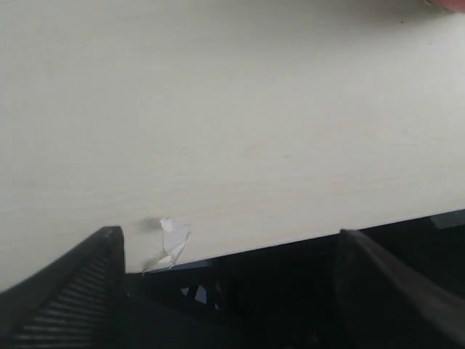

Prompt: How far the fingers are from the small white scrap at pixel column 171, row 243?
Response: It's 15.0 centimetres.

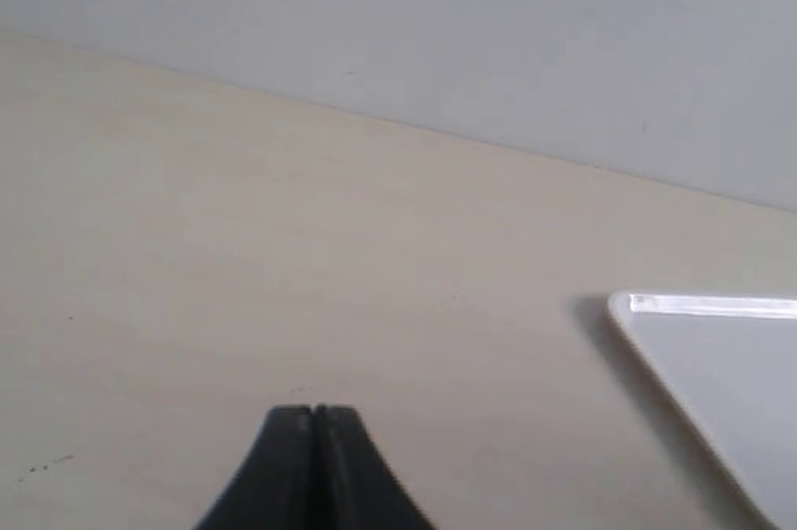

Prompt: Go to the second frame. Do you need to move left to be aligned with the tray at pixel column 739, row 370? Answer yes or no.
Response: no

